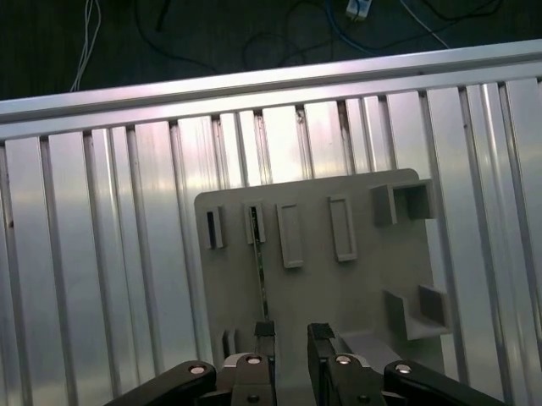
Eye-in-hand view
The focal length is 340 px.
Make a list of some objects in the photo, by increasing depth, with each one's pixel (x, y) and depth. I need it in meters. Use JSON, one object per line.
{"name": "gray plastic tray", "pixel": [351, 254], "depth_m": 0.292}
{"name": "white cable", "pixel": [86, 52], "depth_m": 1.135}
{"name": "black cable", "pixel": [290, 12], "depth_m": 1.154}
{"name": "blue cable", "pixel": [340, 33], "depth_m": 1.158}

